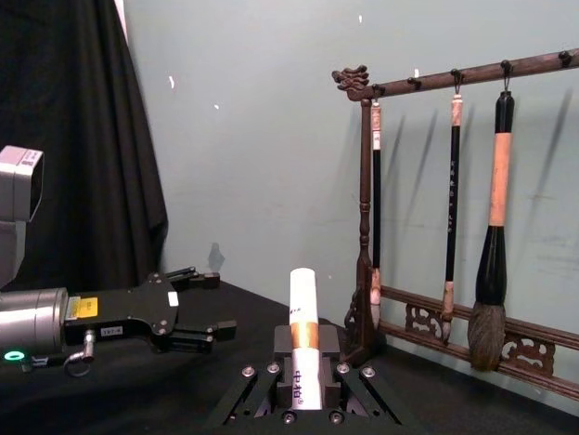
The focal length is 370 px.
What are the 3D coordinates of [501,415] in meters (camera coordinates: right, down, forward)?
(0.213, 0.199, 0.364)

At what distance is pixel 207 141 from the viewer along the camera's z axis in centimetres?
77.3

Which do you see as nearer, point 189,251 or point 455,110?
point 455,110

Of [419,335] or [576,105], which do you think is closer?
[576,105]

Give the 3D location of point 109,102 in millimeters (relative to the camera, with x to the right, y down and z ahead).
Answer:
(-439, -279, 884)

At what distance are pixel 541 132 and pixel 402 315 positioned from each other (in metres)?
0.271

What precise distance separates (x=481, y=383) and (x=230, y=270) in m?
0.506

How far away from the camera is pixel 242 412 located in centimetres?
11.7

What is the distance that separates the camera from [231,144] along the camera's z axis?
71.5 centimetres

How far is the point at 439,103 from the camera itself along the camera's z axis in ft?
1.374

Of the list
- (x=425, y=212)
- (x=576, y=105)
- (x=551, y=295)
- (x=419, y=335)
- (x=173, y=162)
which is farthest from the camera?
(x=173, y=162)

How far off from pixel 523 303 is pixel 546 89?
214 millimetres

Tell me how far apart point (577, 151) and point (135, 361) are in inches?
21.73

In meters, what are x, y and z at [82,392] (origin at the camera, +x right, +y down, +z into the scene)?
(-0.240, 0.203, 0.417)

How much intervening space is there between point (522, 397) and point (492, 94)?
324mm

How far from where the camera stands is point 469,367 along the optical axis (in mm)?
432

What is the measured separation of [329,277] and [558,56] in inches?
15.62

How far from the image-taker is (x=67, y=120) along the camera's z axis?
0.857m

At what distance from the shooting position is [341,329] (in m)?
0.560

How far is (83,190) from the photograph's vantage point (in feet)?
2.928

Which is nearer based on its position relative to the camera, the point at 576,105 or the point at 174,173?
the point at 576,105

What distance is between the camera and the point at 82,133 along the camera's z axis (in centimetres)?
87.3

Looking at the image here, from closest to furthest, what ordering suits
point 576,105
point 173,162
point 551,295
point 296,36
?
point 576,105, point 551,295, point 296,36, point 173,162
